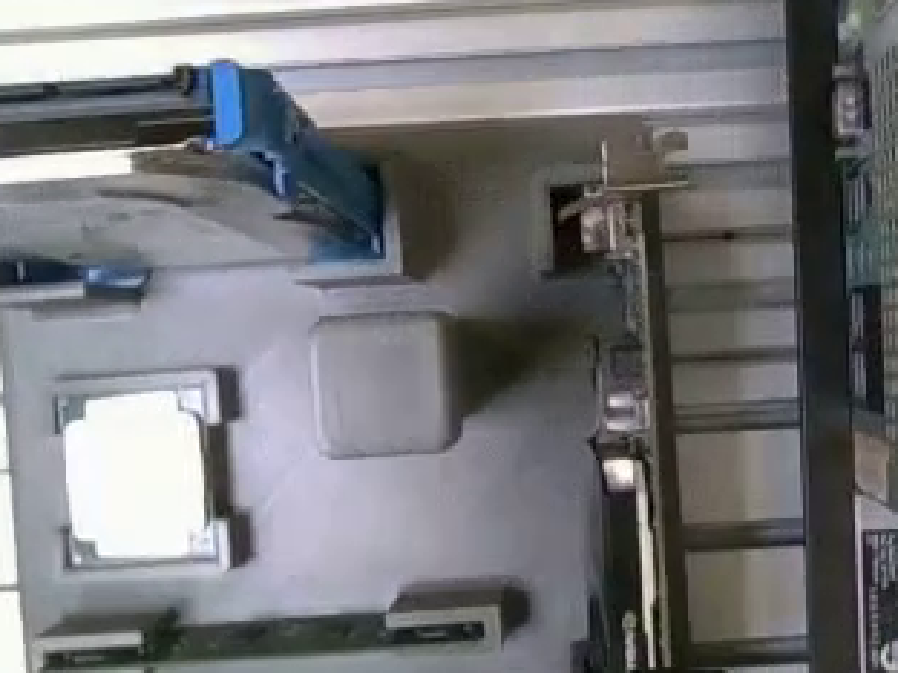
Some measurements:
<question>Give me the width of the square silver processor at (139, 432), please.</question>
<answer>4.7 cm</answer>
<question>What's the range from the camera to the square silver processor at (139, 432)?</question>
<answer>35.3 cm</answer>
